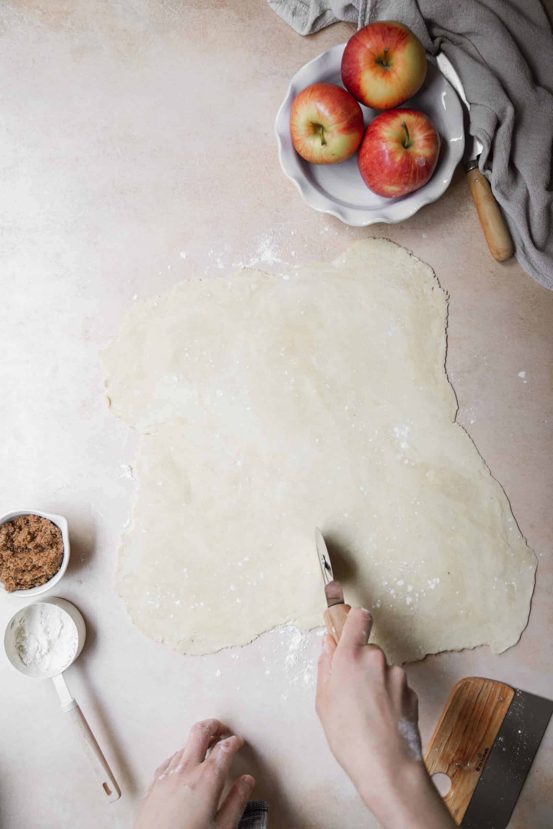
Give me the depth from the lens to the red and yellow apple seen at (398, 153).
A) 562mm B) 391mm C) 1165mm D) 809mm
A
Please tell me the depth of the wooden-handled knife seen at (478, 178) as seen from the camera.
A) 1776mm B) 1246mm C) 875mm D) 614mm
D
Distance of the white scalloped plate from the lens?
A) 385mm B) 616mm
B
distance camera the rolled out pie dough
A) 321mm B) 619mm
B
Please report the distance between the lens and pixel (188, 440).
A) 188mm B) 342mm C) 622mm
C
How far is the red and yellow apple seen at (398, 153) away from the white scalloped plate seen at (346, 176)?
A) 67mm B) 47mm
A
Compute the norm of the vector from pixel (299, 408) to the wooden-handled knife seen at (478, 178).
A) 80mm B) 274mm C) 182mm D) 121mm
B
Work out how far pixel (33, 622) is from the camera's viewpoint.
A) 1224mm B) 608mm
B
